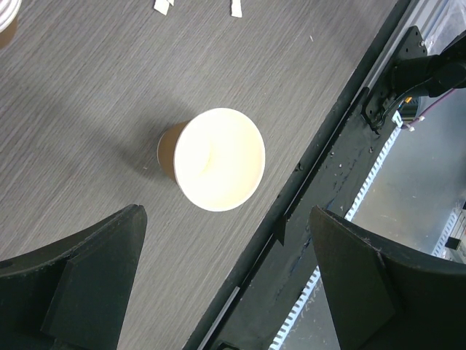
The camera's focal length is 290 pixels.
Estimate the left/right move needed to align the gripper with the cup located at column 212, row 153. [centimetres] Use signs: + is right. -1.9
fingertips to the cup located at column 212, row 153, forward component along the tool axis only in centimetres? 15.3
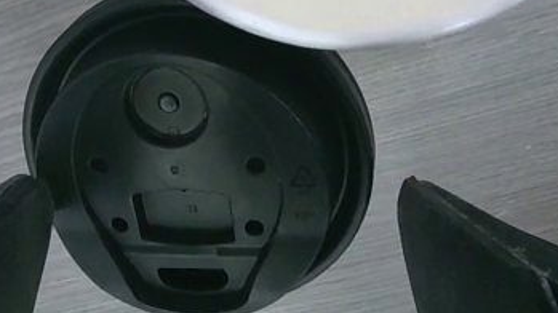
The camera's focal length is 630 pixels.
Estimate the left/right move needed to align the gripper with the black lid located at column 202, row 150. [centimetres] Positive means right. -0.5
